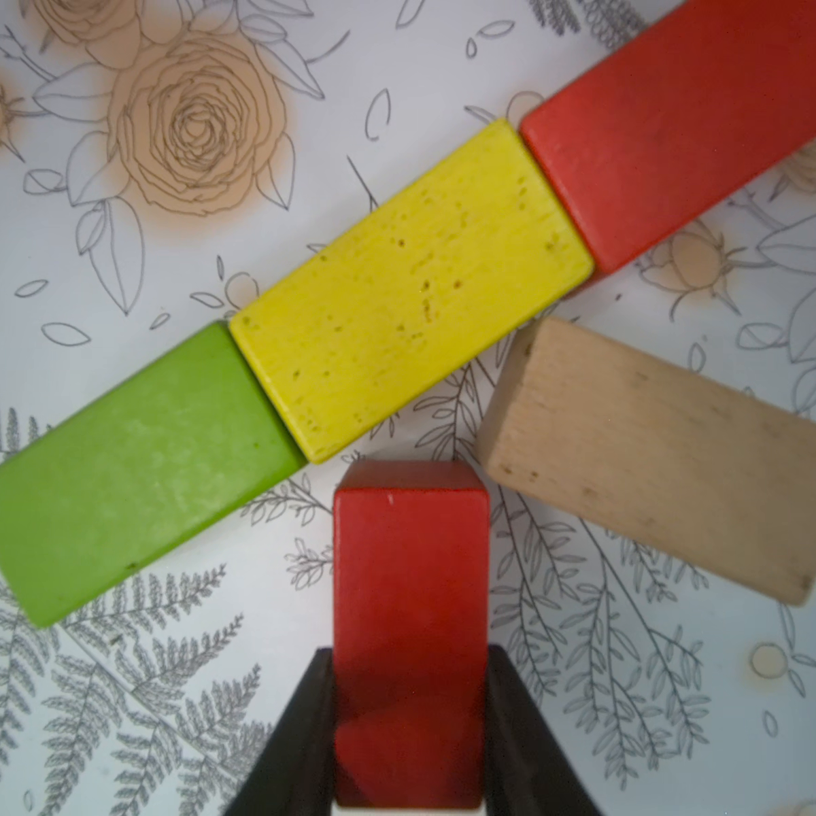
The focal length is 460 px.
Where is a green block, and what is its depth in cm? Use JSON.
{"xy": [130, 474], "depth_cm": 8.6}
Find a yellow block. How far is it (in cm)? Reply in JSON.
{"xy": [412, 290], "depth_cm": 8.1}
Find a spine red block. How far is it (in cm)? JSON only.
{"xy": [718, 120], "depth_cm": 7.7}
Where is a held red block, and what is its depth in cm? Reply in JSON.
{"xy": [412, 557], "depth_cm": 8.2}
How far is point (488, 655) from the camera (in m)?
0.091
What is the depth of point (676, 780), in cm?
11.3
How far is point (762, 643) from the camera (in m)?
0.110
